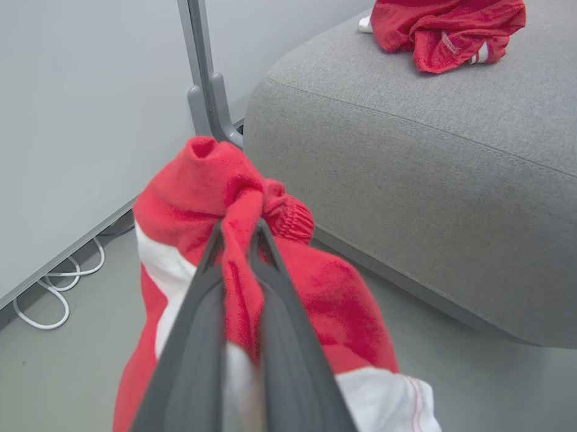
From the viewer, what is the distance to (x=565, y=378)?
0.488 m

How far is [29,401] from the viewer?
1.403 feet

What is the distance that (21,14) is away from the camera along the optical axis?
32.9 centimetres

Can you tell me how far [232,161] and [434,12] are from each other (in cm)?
42.4

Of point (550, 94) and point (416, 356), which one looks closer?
point (550, 94)

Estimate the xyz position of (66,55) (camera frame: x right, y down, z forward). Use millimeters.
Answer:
(-332, -242, 397)

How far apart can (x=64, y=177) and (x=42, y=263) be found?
17.3 cm

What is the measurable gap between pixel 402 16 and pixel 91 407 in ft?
2.374

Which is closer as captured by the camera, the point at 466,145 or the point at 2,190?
the point at 466,145

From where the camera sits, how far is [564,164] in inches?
12.06

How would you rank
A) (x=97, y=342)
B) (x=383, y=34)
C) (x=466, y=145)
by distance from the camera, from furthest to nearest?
1. (x=97, y=342)
2. (x=383, y=34)
3. (x=466, y=145)

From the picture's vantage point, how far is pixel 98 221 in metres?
0.566

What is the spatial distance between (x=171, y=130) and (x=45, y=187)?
0.278 metres

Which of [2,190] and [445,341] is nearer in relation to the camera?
[2,190]

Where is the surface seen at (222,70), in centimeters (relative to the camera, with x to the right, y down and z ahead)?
(-15.8, -35.2, 70.0)

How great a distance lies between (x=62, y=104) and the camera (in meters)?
0.421

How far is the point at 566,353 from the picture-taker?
51.2 centimetres

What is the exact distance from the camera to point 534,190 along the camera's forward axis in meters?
0.315

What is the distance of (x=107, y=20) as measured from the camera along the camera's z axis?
0.426 m

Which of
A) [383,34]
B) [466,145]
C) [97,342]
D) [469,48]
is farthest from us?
[97,342]

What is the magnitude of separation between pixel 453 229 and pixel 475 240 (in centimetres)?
2.5

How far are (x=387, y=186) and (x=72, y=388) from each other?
0.571 metres

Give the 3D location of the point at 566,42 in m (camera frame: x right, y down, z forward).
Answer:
(0.382, -0.240, 0.434)
